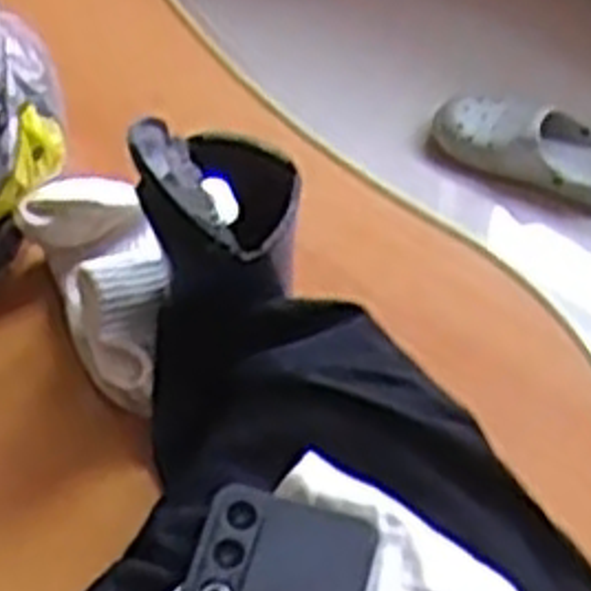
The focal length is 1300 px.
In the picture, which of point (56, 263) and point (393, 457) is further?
point (56, 263)

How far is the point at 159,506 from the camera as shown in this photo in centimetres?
63.9

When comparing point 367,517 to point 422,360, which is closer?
point 367,517

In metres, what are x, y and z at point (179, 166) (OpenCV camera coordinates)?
(-0.056, -0.063, 0.640)

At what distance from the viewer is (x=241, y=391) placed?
66.1cm

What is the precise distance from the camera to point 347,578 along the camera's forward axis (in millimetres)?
589

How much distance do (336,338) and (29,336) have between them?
0.174 m

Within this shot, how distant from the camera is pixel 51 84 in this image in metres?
0.716

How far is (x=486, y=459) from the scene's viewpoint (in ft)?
2.093

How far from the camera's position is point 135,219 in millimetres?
736

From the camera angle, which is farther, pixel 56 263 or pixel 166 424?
pixel 56 263

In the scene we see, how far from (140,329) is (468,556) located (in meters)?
0.212

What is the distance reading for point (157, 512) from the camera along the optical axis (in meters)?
0.634

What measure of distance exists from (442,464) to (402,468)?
0.020m

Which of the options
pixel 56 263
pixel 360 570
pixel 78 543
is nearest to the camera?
pixel 360 570

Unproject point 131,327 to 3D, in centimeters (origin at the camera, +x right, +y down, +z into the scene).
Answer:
(-8.6, 1.7, 69.3)

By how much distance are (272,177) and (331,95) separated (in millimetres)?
1426

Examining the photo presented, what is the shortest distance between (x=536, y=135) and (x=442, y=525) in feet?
3.663

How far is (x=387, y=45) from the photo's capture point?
6.474 ft

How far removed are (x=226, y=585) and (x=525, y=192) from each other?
3.910 feet

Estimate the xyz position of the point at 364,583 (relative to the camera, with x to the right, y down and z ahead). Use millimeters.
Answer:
(32, 130, 590)

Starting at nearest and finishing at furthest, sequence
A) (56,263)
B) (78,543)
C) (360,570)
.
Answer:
(360,570), (78,543), (56,263)

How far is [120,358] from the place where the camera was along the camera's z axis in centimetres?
68.2
